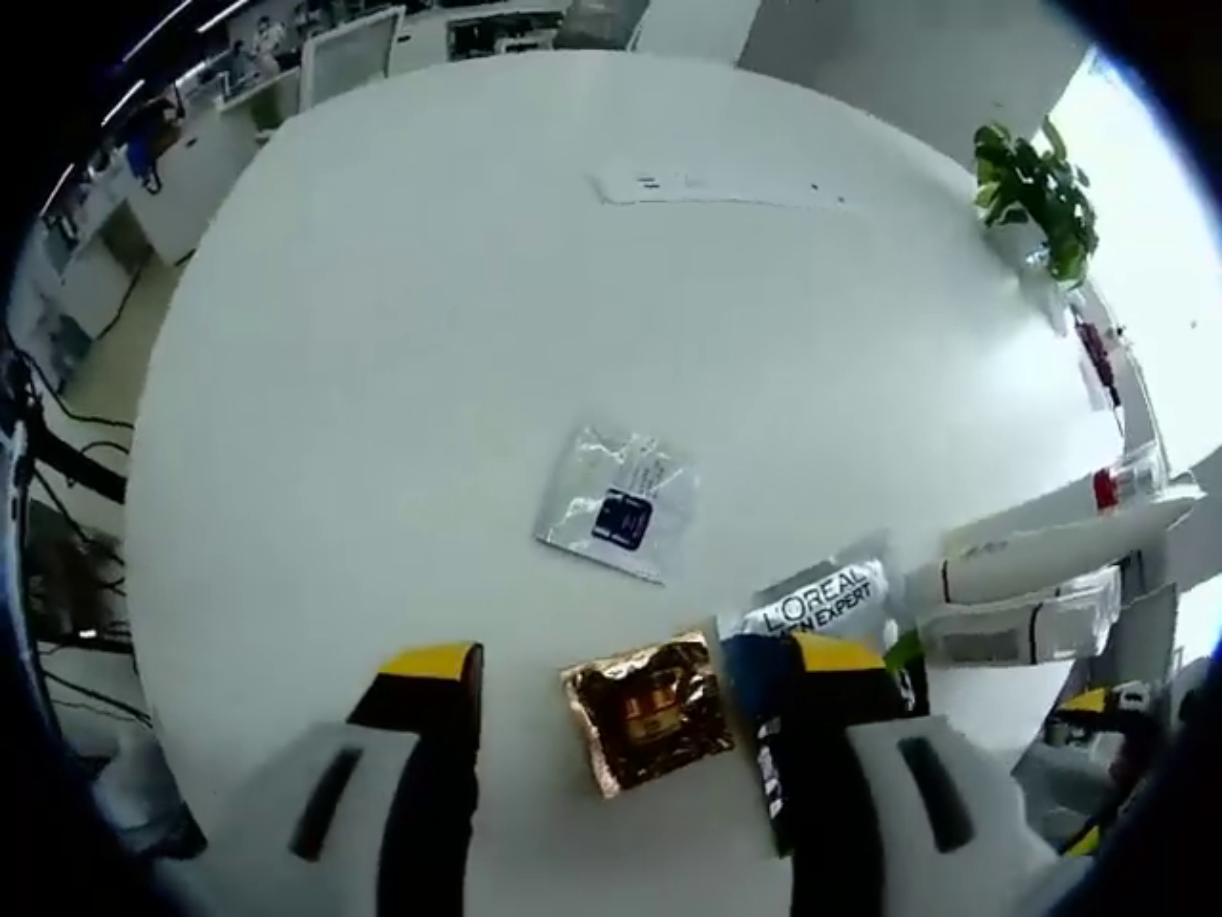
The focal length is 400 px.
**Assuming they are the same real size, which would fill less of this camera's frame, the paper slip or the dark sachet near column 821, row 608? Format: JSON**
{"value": "the paper slip"}

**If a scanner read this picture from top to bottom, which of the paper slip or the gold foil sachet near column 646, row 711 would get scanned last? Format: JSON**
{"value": "the gold foil sachet"}

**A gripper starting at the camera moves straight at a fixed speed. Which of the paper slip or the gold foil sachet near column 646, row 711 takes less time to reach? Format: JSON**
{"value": "the gold foil sachet"}

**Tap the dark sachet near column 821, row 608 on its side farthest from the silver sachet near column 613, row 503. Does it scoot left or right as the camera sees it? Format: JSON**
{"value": "left"}

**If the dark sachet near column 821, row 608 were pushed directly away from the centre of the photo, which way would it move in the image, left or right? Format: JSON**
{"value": "right"}

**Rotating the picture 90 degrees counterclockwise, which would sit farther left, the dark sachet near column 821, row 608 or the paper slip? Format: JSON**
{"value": "the paper slip"}

